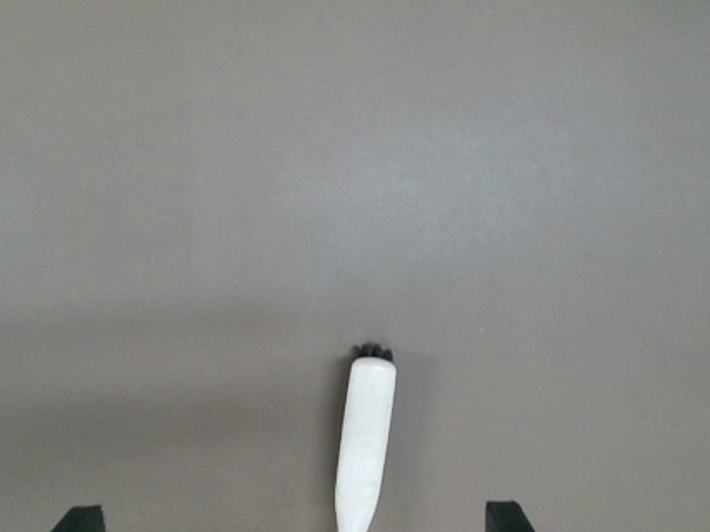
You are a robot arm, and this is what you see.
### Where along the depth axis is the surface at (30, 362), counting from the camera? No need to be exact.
23 inches

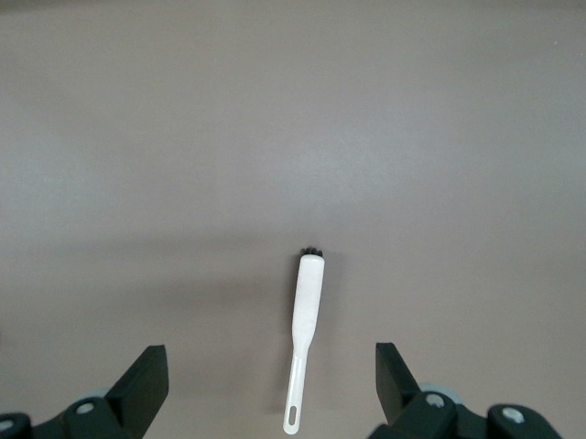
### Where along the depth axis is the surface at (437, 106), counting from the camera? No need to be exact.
23 inches

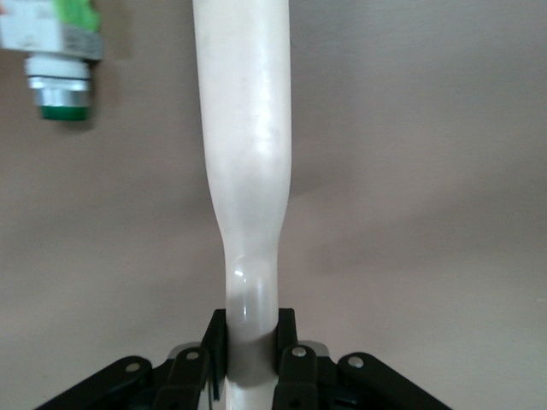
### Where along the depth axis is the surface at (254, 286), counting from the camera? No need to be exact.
6 inches

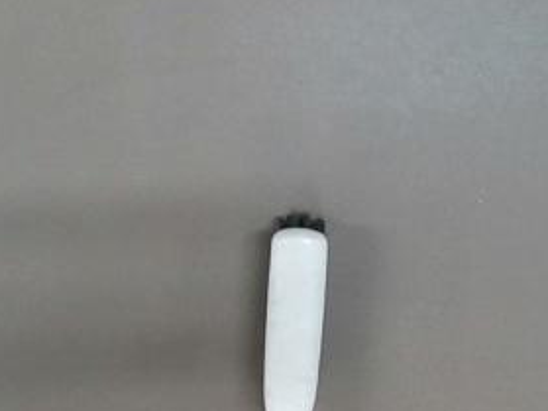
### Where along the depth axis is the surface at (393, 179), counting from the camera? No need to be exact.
22 inches

